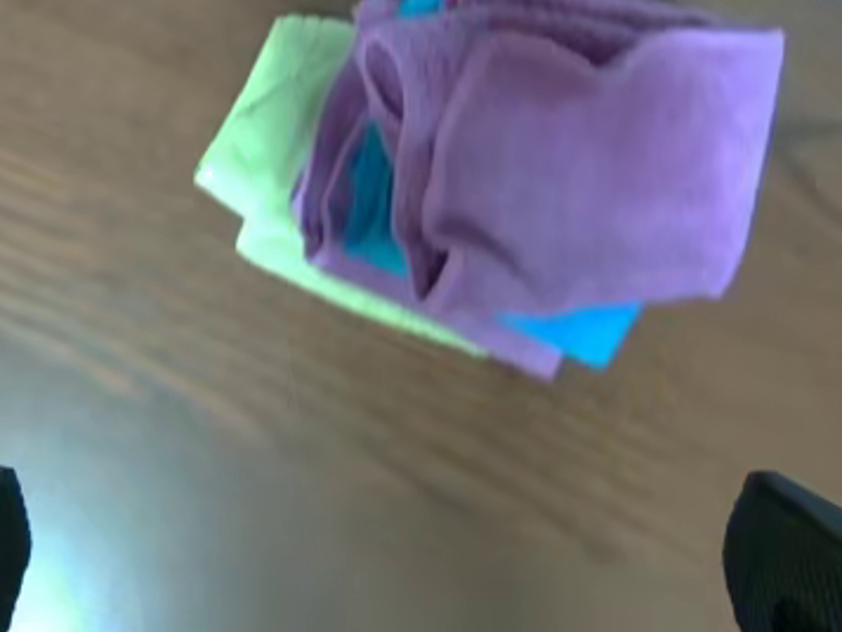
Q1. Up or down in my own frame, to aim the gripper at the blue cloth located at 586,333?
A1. To aim directly at the blue cloth located at 586,333, the end effector must shift, in its own frame, down.

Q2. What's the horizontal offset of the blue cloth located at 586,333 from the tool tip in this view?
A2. Maybe 9.2 cm to the right.

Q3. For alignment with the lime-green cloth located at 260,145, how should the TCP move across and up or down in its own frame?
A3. The gripper should go 4.6 cm to the left and 3.5 cm down.

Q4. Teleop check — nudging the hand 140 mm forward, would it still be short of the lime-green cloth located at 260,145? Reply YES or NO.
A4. YES

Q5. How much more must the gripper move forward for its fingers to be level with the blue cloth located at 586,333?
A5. About 20.4 cm, forward only.

